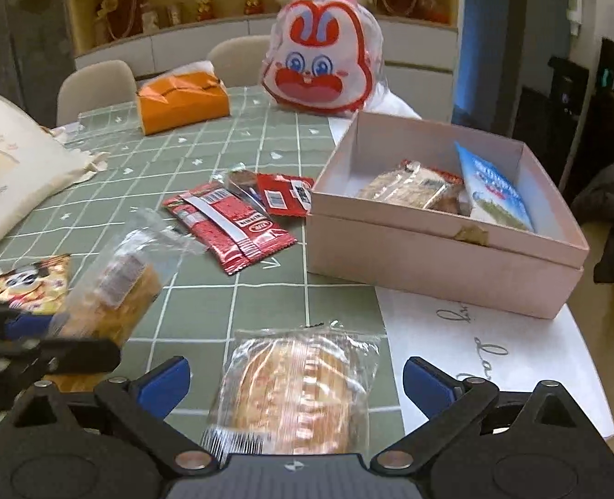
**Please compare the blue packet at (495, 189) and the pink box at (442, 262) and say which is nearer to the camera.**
The pink box.

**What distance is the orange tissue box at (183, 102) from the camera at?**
Around 50.8 cm.

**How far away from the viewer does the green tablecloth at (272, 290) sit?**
Around 23.9 cm.

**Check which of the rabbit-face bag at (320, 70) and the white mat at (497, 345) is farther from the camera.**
The rabbit-face bag.

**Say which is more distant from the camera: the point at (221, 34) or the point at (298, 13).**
The point at (221, 34).

